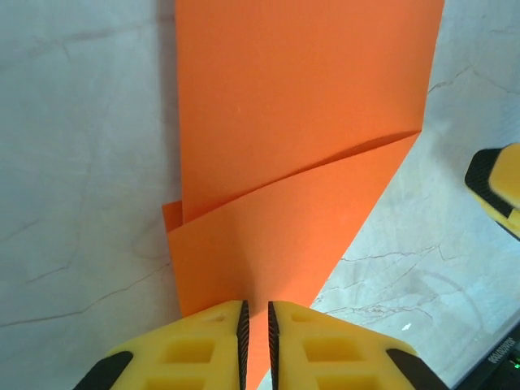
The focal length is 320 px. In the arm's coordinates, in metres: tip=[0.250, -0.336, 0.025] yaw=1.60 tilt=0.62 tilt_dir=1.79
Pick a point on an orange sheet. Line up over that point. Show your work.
Orange sheet: at (302, 93)
Where the gripper would land: (247, 306)
Error right in the image ≈ 0.018 m
Error up in the image ≈ 0.062 m
Image right, in the arm's axes = (cos(yaw), sin(yaw)) = (cos(1.60), sin(1.60)) = (-0.029, 1.000)
Image up, in the arm's axes = (-sin(yaw), cos(yaw)) = (-1.000, -0.029)
Move = error right · image right + error up · image up = 0.018 · (-0.029, 1.000) + 0.062 · (-1.000, -0.029) = (-0.063, 0.016) m
New position = tip + move = (0.250, -0.336) + (-0.063, 0.016) = (0.187, -0.320) m
Length of the move = √((-0.063)² + 0.016²) = 0.065 m
Lined up before moving (within 0.02 m)? 0.065 ≥ 0.02, so no
